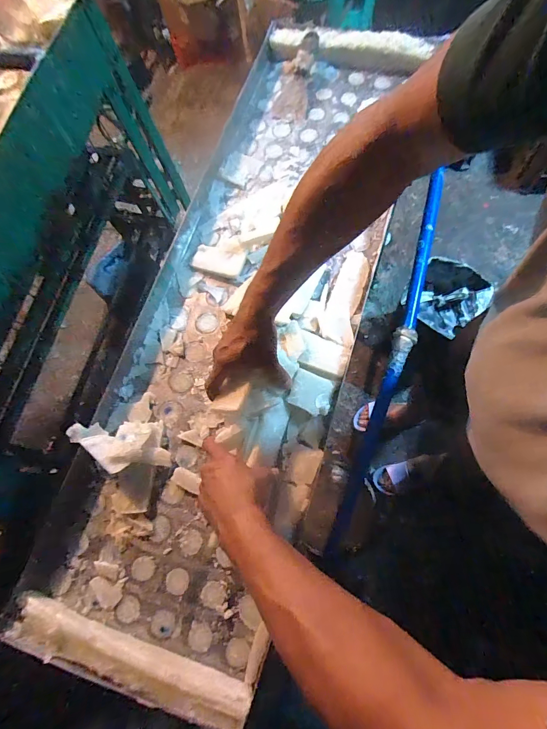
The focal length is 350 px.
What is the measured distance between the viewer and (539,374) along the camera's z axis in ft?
0.832

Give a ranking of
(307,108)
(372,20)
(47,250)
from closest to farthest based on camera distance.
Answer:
(307,108) < (47,250) < (372,20)

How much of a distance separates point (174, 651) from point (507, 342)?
0.559 metres

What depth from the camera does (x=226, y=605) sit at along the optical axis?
1.589 feet

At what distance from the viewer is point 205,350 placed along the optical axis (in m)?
0.626

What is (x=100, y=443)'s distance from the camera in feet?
1.753

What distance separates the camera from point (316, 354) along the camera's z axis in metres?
0.565

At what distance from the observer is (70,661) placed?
45.1 centimetres

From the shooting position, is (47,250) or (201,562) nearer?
(201,562)

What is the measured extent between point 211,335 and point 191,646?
465 millimetres

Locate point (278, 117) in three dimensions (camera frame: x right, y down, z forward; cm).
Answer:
(1.5, -52.6, 78.0)

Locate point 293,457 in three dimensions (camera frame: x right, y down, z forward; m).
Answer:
(0.031, 0.144, 0.529)

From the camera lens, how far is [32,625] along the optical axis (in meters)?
0.468

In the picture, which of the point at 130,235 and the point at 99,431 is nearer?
the point at 99,431

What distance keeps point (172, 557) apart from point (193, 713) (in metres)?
0.181

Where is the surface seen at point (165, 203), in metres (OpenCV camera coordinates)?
(-0.436, -0.654, 1.506)

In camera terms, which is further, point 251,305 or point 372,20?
point 372,20

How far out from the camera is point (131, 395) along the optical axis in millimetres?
600

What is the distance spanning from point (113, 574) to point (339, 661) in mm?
389

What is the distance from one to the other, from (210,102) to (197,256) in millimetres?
1944

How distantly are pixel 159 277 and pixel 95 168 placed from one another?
2.639ft

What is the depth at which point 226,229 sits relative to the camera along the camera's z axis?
2.307 feet

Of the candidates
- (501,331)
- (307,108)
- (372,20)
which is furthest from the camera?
(372,20)
